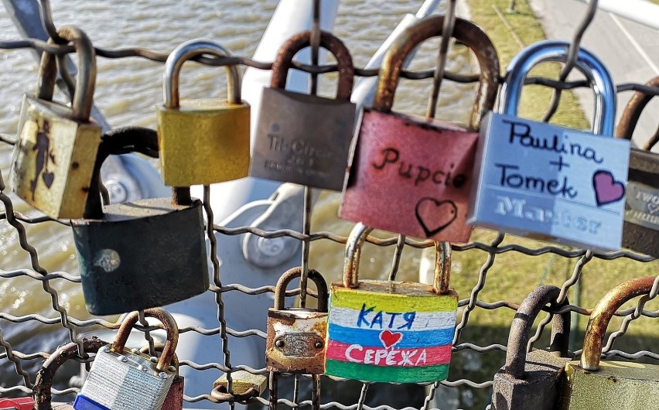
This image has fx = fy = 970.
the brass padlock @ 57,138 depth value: 34 cm.
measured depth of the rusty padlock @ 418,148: 34 cm.
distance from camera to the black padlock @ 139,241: 37 cm.
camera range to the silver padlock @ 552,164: 33 cm.
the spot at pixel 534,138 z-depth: 33 cm.
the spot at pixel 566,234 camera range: 33 cm.
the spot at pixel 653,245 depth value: 37 cm.
